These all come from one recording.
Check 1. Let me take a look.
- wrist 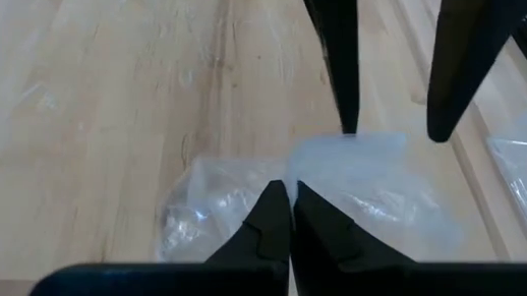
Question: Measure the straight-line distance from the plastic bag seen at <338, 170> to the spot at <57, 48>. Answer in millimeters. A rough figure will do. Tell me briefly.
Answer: Around 214 mm, point to point.

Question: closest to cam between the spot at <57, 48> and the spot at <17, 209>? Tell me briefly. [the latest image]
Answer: The spot at <17, 209>.

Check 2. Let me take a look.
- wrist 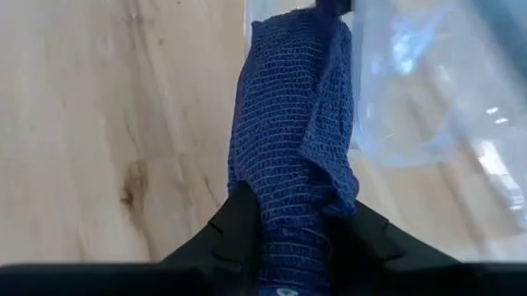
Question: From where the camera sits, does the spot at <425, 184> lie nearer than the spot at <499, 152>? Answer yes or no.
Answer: yes

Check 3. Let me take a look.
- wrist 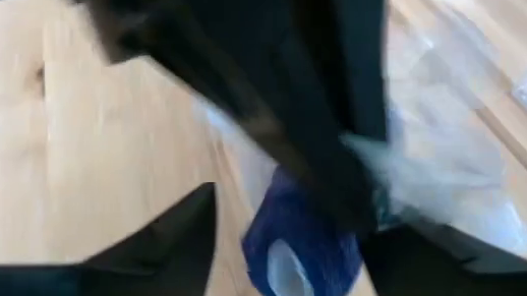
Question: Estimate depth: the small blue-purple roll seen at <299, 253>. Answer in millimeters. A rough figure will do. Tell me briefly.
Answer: It's 93 mm away.

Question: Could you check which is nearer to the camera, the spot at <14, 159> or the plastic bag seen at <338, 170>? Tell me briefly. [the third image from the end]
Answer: I'd say the spot at <14, 159>.

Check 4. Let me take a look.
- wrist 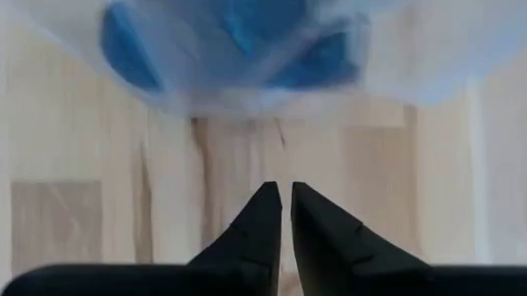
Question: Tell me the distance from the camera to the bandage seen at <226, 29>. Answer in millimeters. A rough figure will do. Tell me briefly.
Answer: Its depth is about 184 mm.

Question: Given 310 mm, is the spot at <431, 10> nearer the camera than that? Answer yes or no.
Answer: yes

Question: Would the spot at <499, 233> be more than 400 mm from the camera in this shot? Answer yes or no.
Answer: no

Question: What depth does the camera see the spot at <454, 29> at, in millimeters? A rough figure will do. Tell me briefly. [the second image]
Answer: 385 mm, roughly.

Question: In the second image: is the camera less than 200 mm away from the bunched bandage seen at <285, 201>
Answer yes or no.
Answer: yes

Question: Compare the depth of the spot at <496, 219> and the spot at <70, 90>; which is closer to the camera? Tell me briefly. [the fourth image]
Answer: The spot at <70, 90>.

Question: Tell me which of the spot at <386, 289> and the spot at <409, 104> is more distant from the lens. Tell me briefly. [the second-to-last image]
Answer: The spot at <409, 104> is more distant.

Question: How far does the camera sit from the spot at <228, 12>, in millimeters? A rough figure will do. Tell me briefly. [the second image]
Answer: 270 mm or so.

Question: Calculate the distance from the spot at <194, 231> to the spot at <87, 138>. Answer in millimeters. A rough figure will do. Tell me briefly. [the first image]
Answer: The distance is about 85 mm.

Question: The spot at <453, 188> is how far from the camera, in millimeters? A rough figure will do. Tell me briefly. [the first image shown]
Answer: Somewhere near 275 mm.

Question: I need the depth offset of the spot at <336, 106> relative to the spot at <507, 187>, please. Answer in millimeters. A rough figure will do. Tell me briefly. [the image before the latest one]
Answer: I'd say -175 mm.

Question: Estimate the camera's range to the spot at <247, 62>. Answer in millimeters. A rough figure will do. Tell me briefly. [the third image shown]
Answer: Its depth is about 61 mm.

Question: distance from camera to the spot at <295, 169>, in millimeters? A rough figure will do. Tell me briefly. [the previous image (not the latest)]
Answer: Estimated at 77 mm.

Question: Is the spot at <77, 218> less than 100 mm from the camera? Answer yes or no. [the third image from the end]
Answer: no

